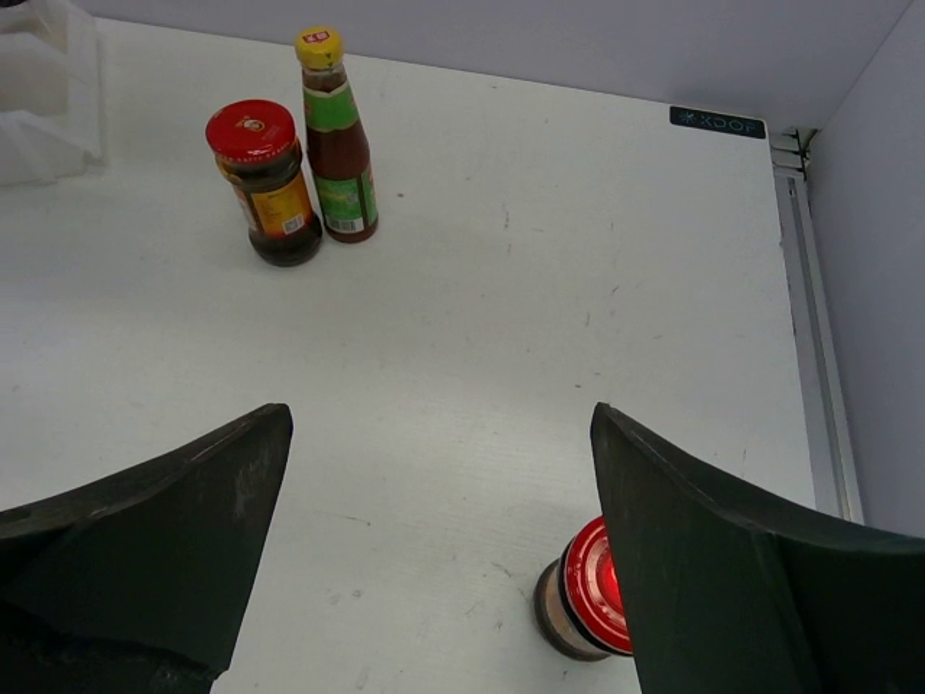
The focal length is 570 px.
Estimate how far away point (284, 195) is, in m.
0.459
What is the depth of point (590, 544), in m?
0.280
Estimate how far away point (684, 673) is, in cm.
9.0
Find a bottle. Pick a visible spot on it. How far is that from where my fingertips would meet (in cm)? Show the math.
Where the fingertips would meet: at (438, 418), depth ≈ 14.9 cm
Bottle: at (336, 138), depth ≈ 44.3 cm
Ahead = object depth - fingertip depth = 44.3 - 14.9 = 29.4 cm
Right of the fingertips ≈ -9.3 cm
Down from the fingertips ≈ -18.7 cm
Straight-line distance = √(ahead² + right² + down²) = √(29.4² + (-9.3)² + (-18.7)²) = 36.1 cm
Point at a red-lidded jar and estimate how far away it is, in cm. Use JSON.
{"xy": [252, 138], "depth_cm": 41.9}
